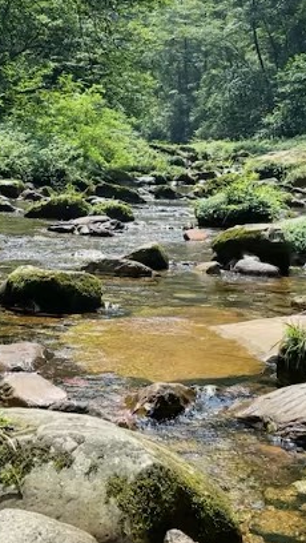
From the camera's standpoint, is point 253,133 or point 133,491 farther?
point 253,133

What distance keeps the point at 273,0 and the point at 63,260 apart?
39.6 metres

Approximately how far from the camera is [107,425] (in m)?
4.12

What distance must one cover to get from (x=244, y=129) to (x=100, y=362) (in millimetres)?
44186

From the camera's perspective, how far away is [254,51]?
52488 millimetres

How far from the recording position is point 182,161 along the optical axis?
3655 cm

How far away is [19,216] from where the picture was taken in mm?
17950

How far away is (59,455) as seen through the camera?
382 centimetres

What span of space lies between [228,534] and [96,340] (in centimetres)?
409

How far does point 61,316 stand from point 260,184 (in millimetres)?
14756

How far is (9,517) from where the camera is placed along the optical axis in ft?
10.4

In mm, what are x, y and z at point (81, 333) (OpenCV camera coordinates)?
(-685, 583, 8094)

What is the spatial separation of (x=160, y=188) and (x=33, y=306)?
54.9ft

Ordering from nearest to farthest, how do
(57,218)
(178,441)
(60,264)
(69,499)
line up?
(69,499) → (178,441) → (60,264) → (57,218)

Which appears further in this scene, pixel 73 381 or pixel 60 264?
pixel 60 264

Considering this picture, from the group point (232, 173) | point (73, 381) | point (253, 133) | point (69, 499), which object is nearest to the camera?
point (69, 499)

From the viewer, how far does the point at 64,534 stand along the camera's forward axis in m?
3.13

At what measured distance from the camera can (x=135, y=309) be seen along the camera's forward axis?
30.5 ft

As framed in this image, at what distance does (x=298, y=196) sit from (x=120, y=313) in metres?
17.2

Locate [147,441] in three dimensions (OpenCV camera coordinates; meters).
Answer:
(-0.03, 0.80, 4.07)

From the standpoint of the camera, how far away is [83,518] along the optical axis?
143 inches

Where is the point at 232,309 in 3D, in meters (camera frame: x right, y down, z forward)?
(0.89, 0.41, 9.54)

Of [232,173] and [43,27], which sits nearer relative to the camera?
[232,173]
